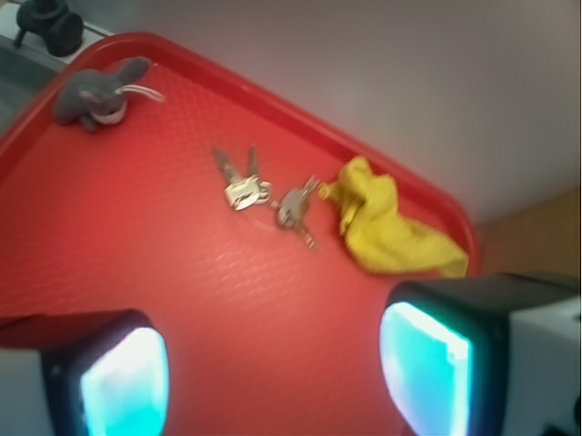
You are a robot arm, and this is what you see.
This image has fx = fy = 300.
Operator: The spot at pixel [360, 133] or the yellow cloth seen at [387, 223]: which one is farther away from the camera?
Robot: The spot at pixel [360, 133] is deeper.
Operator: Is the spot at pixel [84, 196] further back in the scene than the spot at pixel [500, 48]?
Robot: yes
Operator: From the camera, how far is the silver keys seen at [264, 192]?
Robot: Around 259 millimetres.
